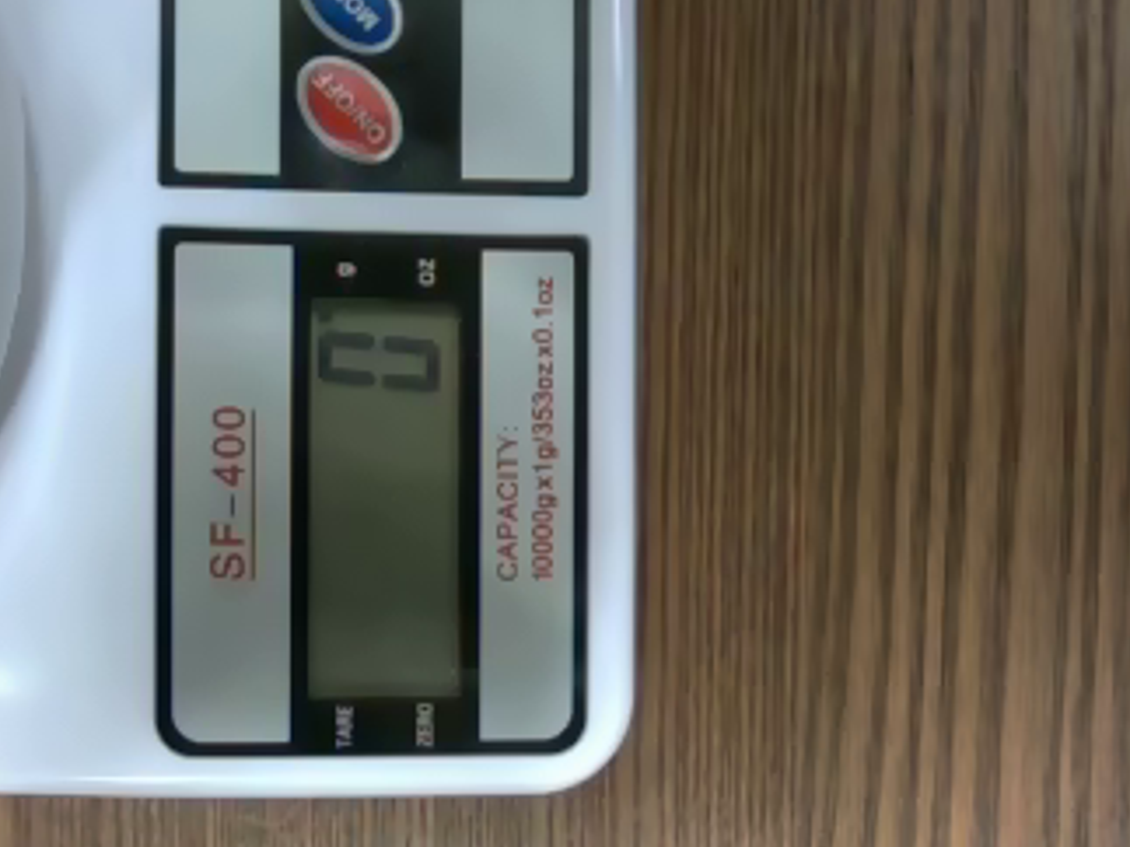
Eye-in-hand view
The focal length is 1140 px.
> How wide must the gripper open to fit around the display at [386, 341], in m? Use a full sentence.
To grasp the display at [386, 341], the gripper must open about 0.019 m.
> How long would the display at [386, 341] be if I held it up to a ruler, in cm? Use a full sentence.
The physical length of the display at [386, 341] comes to roughly 5.1 cm.
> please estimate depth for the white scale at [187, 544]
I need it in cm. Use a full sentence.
The white scale at [187, 544] is at a depth of 14.6 cm.
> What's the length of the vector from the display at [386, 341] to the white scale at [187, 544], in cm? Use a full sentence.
Taking depth into account, the display at [386, 341] and the white scale at [187, 544] are 3.7 cm apart.
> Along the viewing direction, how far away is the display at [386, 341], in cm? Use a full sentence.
The depth of the display at [386, 341] is 14.8 cm.
